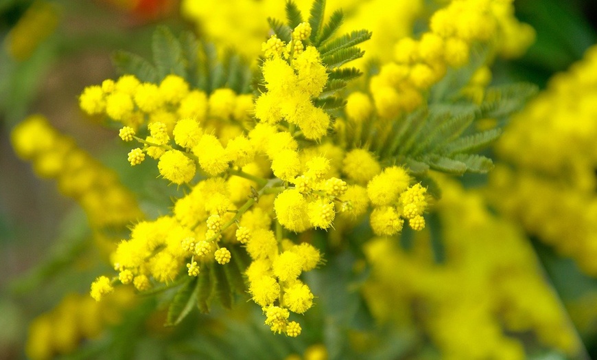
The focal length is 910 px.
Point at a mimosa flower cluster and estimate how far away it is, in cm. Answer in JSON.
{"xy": [248, 178], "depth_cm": 19.7}
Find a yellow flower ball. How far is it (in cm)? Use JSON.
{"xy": [176, 167], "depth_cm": 18.7}
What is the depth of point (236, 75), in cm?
22.5
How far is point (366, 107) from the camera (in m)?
0.212
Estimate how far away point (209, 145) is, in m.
0.188
